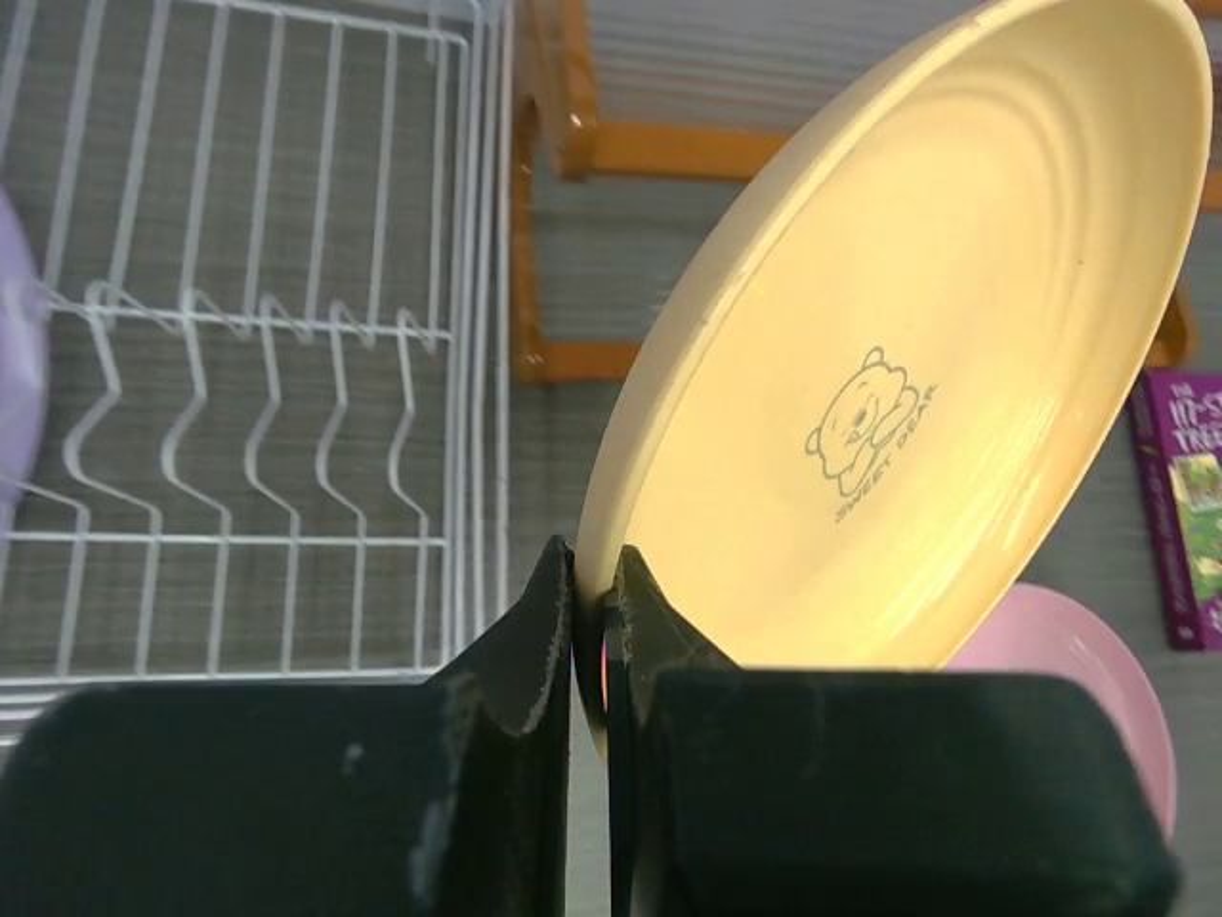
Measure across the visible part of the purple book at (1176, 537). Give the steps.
True size ≈ 19.5 cm
Edge pixels: (1176, 371), (1176, 648)
Size in the image = 648 - 371 = 277 px
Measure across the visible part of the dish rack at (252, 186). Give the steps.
True size ≈ 22.1 cm
Edge pixels: (50, 372), (506, 372)
Size in the image = 506 - 50 = 456 px
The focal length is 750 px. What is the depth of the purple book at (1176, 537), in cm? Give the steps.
Distance from the camera = focal length * true size / size in the image = 750 * 19.5 / 277 = 52.8 cm
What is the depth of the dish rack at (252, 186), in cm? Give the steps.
Distance from the camera = focal length * true size / size in the image = 750 * 22.1 / 456 = 36.3 cm
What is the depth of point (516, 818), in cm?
5.4
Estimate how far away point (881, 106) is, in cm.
10.2
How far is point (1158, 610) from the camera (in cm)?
51.2
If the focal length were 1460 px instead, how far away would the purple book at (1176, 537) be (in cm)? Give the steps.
Distance from the camera = focal length * true size / size in the image = 1460 * 19.5 / 277 = 102.8 cm
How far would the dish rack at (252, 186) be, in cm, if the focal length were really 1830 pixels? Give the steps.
Distance from the camera = focal length * true size / size in the image = 1830 * 22.1 / 456 = 88.7 cm
